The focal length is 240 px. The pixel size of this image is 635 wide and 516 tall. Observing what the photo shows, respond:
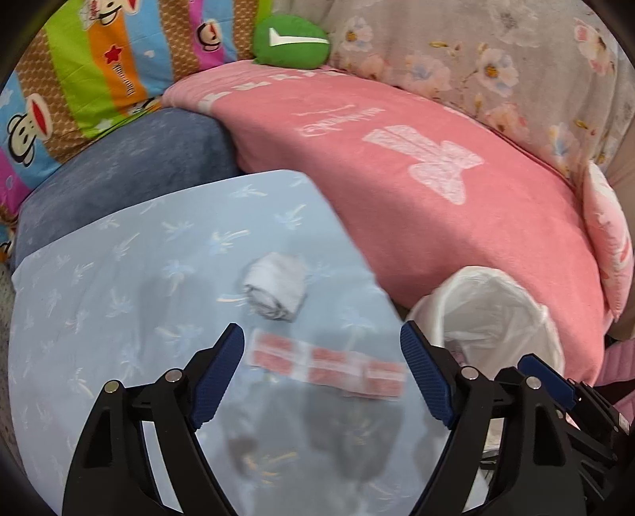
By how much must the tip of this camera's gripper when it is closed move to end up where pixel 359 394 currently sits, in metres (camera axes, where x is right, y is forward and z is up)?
(0.034, 0.066, -0.088)

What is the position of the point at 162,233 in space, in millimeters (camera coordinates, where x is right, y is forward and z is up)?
(-222, 284, 35)

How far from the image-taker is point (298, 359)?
216mm

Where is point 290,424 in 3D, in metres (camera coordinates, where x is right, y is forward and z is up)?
(-0.029, 0.178, -0.146)

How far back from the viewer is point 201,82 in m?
0.60

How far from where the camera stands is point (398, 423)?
0.602ft

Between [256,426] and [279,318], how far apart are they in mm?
110

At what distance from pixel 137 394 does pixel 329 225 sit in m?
0.29

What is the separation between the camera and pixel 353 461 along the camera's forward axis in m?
0.16

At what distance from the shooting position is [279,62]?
77.9cm

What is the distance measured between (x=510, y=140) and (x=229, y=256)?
96.7cm

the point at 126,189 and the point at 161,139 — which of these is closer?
the point at 126,189

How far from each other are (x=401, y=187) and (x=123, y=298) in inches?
16.10

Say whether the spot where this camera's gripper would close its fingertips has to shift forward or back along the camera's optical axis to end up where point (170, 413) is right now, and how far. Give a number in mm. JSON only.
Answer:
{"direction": "back", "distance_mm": 78}

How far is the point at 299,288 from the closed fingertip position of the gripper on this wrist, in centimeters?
10.3

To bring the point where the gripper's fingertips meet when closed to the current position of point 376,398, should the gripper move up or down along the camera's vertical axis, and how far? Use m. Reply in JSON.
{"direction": "down", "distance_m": 0.094}

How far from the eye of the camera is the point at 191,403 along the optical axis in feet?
0.20

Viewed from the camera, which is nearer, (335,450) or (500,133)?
(335,450)

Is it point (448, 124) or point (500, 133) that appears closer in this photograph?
point (448, 124)

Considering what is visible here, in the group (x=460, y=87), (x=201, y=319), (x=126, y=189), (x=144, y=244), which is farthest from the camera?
(x=460, y=87)

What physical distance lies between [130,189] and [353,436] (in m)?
0.62

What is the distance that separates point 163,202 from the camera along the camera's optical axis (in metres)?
0.32

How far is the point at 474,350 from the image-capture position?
1.272 ft

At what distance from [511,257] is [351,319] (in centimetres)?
26.0

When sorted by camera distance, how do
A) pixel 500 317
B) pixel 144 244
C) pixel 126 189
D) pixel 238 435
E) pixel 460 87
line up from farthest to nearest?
pixel 460 87 > pixel 126 189 > pixel 500 317 > pixel 144 244 > pixel 238 435

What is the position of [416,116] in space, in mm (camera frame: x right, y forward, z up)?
(253, 545, 386)

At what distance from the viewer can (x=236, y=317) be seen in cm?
23.4
